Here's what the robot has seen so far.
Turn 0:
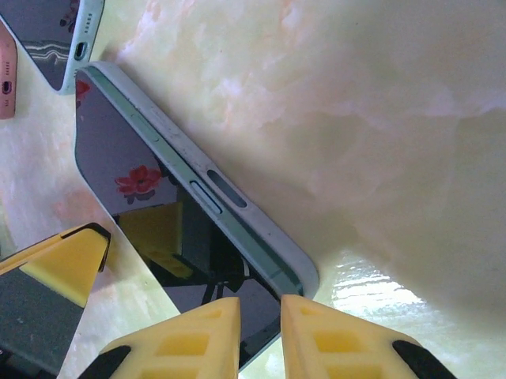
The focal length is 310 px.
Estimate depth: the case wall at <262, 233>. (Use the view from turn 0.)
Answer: 0.112 metres.
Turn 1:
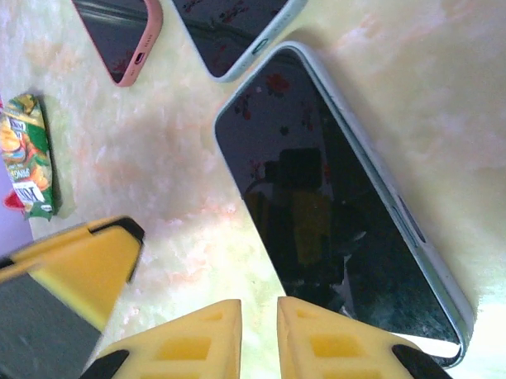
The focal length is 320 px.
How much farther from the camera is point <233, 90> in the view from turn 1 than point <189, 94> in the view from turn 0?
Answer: 0.058 metres.
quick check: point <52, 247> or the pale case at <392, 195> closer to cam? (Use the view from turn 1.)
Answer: The pale case at <392, 195>.
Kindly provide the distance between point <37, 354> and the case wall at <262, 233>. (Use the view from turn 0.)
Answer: 0.127 metres.
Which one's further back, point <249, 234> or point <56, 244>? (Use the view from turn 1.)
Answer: Point <249, 234>.
